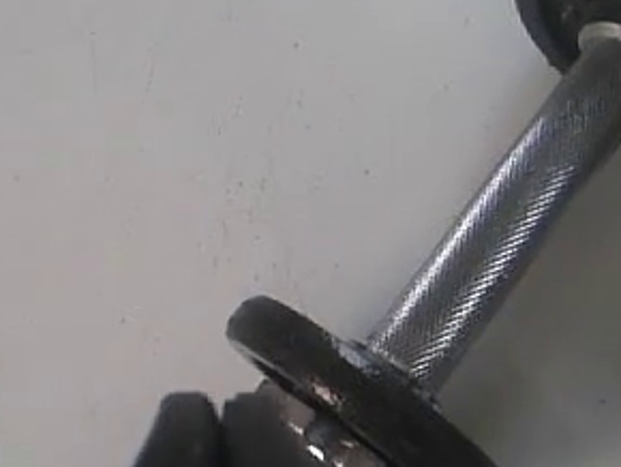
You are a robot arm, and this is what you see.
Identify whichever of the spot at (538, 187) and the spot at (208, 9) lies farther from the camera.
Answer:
the spot at (208, 9)
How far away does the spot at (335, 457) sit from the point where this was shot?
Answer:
10.3 inches
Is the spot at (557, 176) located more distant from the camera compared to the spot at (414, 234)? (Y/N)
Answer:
N
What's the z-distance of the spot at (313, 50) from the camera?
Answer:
15.1 inches
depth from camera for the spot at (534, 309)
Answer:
13.5 inches
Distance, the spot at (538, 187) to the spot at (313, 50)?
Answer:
4.6 inches
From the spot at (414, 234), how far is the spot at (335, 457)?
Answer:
4.4 inches
